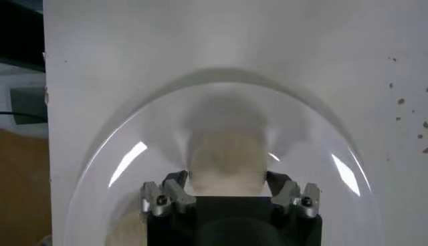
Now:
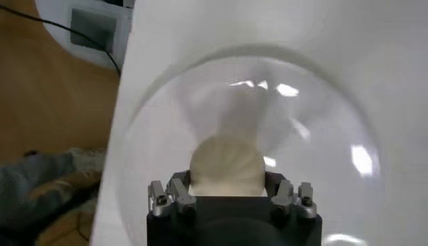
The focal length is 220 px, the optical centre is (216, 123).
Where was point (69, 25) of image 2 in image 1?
[10, 108]
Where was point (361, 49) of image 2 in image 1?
[307, 47]
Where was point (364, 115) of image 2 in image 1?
[337, 113]
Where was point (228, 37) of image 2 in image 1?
[167, 74]
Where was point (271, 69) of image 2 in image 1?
[223, 95]
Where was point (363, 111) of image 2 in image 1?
[334, 109]
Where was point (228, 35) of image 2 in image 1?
[166, 72]
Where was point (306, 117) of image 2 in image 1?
[278, 134]
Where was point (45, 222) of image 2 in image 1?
out of view
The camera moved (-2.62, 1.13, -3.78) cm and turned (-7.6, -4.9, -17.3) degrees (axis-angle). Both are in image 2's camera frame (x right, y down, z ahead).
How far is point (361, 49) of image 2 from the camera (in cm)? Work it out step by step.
Same point in image 1: (307, 47)
Lens distortion: small
Corrected for the turn = (307, 47) rotated by (7.6, 4.9, 17.3) degrees = (360, 46)
Shift in y = 46 - 49 = -3 px, too small to triangulate
Estimated depth ≈ 26.6 cm
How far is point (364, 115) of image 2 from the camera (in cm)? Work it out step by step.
Same point in image 1: (337, 113)
Lens distortion: small
Corrected for the turn = (337, 113) rotated by (7.6, 4.9, 17.3) degrees = (365, 124)
Shift in y = 124 - 115 = 9 px, too small to triangulate
Estimated depth ≈ 27.5 cm
